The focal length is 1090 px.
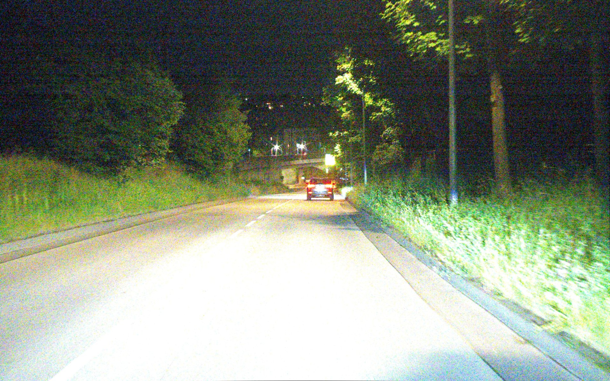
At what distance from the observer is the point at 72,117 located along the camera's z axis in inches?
1604

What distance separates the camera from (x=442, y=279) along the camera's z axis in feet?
51.9

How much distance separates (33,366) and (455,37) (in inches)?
671

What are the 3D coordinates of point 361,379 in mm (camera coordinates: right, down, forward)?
(436, 1423, 8072)

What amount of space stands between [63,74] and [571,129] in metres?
22.4

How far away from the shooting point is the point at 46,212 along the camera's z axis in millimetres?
24396

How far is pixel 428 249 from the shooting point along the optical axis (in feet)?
63.5

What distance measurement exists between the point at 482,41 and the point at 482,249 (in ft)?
38.5

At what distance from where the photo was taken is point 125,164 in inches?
1784

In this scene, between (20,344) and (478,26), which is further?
(478,26)

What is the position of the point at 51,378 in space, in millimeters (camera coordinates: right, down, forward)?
(-1873, 1422, 8102)

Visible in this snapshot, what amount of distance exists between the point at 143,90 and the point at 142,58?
6.34ft

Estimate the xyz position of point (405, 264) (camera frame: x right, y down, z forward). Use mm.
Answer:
(1756, 1323, 18691)

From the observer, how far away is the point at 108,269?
17.3m

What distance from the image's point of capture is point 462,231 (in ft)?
55.4

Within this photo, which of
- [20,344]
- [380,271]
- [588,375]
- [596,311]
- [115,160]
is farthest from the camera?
[115,160]

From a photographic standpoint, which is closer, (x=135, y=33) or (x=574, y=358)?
(x=574, y=358)

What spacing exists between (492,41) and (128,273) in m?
11.5

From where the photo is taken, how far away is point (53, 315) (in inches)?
463

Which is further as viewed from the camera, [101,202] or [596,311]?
[101,202]

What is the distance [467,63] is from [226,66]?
54.2 m

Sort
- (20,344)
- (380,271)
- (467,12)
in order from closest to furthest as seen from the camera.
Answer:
(20,344) < (380,271) < (467,12)

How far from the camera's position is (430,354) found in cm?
933
